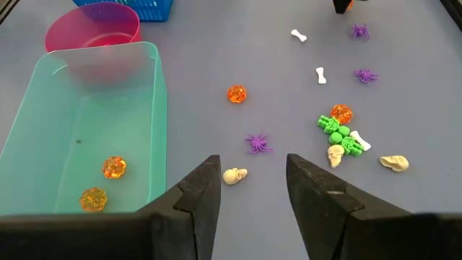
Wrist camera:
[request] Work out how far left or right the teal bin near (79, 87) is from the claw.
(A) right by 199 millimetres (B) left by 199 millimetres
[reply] B
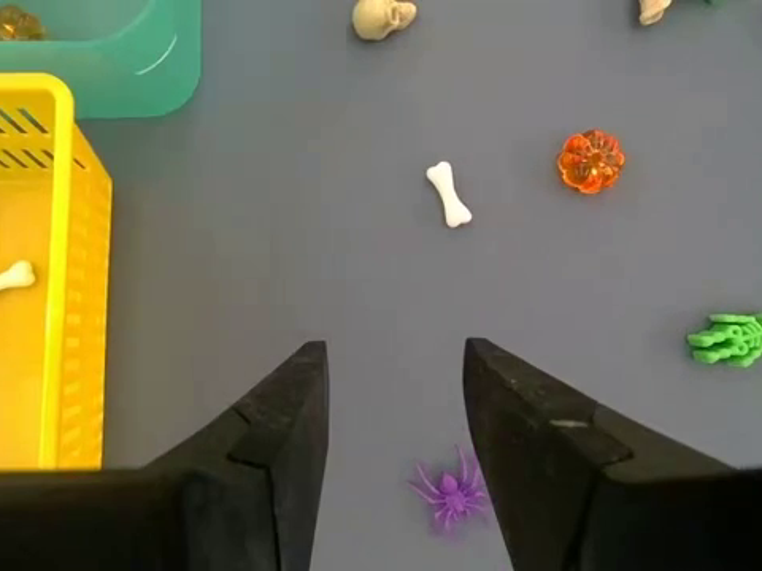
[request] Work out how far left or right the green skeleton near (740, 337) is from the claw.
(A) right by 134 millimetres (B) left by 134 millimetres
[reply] A
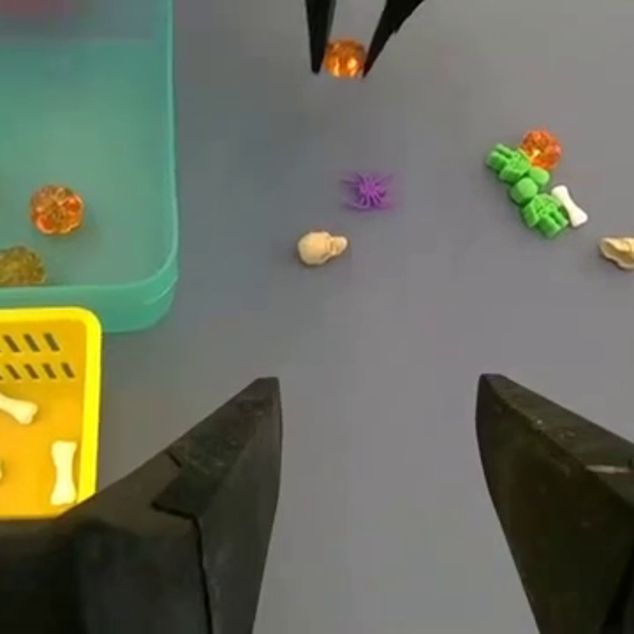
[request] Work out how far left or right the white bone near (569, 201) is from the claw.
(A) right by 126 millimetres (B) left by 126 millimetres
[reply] A
